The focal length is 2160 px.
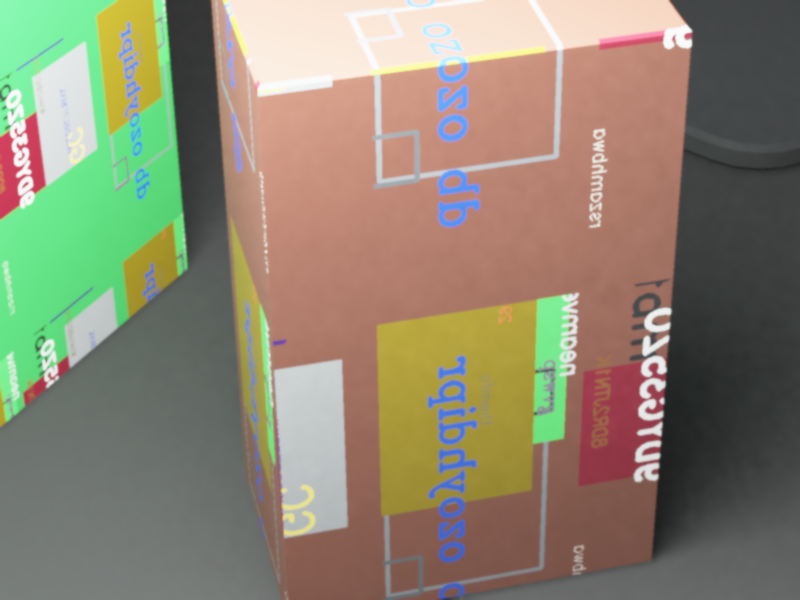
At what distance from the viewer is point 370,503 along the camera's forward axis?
527 millimetres

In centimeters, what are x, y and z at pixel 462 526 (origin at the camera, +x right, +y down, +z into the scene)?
(1.6, 5.7, 53.9)

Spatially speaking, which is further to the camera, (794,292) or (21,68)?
(794,292)

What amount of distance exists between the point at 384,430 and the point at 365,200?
6.6cm

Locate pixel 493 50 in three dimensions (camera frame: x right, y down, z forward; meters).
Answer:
(0.020, -0.054, 0.463)

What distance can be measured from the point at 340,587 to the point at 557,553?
57 mm

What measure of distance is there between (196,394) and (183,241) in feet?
0.206

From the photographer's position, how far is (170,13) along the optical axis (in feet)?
2.646

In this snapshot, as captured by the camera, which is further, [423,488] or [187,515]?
[187,515]

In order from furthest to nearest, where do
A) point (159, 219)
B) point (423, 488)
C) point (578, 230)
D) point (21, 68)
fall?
point (159, 219) → point (21, 68) → point (423, 488) → point (578, 230)

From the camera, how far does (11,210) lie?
0.583 metres

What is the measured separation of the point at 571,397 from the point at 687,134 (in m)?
0.216

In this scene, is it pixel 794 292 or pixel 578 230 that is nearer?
pixel 578 230

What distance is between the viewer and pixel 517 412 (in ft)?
1.710

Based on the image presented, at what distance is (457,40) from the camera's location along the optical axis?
0.466 metres

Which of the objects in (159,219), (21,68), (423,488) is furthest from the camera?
(159,219)

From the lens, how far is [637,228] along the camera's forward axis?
498mm

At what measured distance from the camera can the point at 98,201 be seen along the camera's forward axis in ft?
2.027

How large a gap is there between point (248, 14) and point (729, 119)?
283mm

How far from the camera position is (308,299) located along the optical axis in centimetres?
48.6

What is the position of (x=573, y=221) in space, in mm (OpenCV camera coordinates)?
(40, -18, 492)

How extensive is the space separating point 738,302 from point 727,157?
7.4 centimetres

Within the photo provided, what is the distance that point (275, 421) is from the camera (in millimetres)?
508
